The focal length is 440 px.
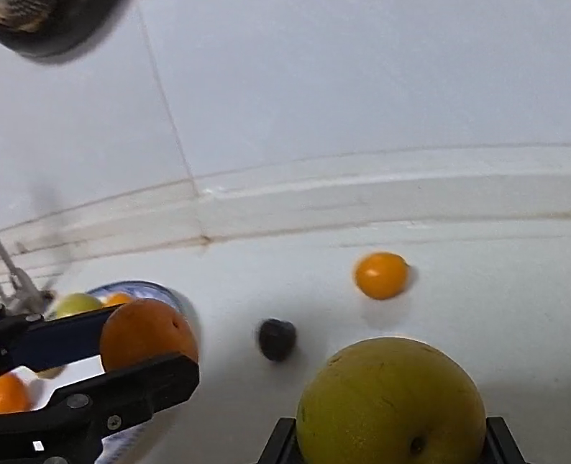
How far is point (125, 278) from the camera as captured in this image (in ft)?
1.434

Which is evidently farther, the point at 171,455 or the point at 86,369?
the point at 86,369

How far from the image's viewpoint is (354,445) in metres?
0.088

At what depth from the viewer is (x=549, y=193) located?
1.035 feet

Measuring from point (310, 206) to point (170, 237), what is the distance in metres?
0.158

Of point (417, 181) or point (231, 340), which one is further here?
point (417, 181)

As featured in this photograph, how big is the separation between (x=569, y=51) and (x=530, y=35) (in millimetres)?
33

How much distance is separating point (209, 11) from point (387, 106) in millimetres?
168

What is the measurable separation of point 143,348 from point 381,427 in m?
0.094

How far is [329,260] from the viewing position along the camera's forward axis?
35.5 cm

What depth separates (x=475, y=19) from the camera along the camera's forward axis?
0.915ft

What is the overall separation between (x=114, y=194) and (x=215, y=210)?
132 millimetres

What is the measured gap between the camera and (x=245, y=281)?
1.195 feet

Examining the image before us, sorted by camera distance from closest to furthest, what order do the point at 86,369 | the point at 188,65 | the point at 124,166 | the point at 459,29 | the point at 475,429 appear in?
the point at 475,429 → the point at 459,29 → the point at 86,369 → the point at 188,65 → the point at 124,166

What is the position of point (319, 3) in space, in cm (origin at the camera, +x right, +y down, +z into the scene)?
(1.6, -17.5, 30.7)

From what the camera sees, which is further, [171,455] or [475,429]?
[171,455]

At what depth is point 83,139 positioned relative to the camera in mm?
433

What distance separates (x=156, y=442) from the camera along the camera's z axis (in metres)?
0.244

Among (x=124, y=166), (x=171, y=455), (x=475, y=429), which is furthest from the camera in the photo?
(x=124, y=166)

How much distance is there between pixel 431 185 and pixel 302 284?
13.2 cm

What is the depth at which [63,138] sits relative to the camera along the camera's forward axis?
0.439 meters

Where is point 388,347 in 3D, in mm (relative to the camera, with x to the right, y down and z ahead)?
(24, 27, 101)

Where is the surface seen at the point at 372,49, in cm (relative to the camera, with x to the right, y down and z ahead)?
(5.9, -14.2, 31.6)
